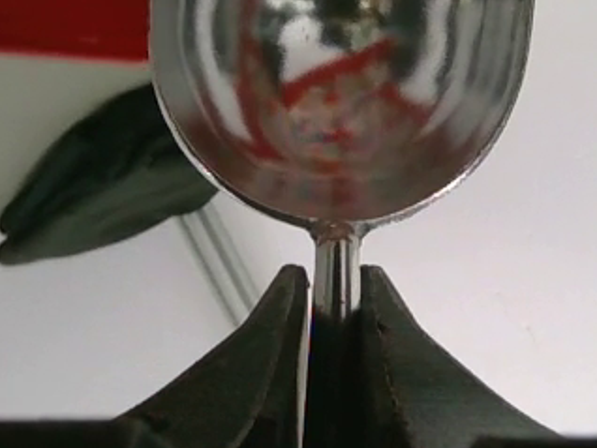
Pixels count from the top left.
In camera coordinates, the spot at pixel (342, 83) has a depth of 10cm.
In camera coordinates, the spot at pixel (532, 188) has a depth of 50cm.
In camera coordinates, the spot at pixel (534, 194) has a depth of 50cm.
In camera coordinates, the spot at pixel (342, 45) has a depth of 10cm.
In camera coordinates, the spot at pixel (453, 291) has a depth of 58cm.
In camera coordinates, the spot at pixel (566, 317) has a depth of 52cm.
